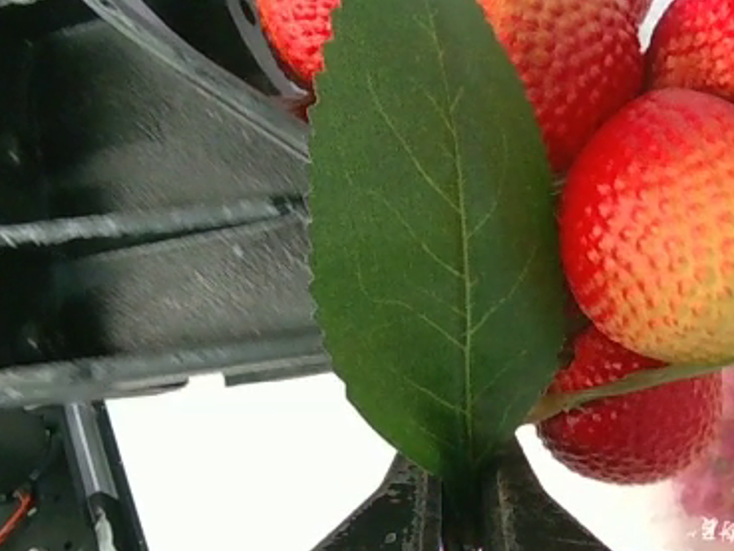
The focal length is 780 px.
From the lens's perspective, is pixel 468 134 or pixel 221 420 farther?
pixel 221 420

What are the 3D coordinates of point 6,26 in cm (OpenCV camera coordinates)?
(-5.9, -4.1, 14.2)

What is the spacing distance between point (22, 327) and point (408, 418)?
0.214 ft

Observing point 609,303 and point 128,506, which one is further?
point 128,506

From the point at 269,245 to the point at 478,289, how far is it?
0.038 m

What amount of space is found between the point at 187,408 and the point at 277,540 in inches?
5.14

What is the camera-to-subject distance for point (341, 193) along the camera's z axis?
0.333ft

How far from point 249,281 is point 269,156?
2.0 centimetres

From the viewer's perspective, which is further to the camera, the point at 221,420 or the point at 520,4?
the point at 221,420

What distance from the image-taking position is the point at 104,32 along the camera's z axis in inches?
5.56

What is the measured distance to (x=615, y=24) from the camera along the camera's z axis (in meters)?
0.122

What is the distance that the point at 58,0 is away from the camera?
0.455ft

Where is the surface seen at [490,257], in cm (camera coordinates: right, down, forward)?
(1.7, -0.2, 10.5)

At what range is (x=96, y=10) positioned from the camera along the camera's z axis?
5.12 inches

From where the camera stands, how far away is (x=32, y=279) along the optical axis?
5.29 inches

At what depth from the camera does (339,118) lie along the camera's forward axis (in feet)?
0.327

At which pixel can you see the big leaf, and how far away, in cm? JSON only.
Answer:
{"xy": [440, 211], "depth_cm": 10.1}

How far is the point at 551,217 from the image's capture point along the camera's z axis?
11.4 centimetres
